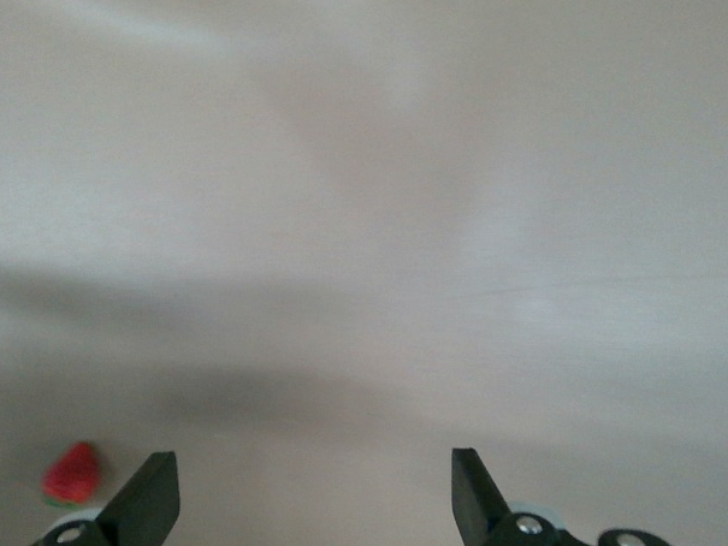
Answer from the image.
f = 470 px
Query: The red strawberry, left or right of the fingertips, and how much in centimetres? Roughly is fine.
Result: Approximately 17 centimetres to the left.
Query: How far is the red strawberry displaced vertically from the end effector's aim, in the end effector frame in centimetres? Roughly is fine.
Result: Go 8 centimetres down.
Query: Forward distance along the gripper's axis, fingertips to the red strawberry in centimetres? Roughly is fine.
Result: 13 centimetres more.
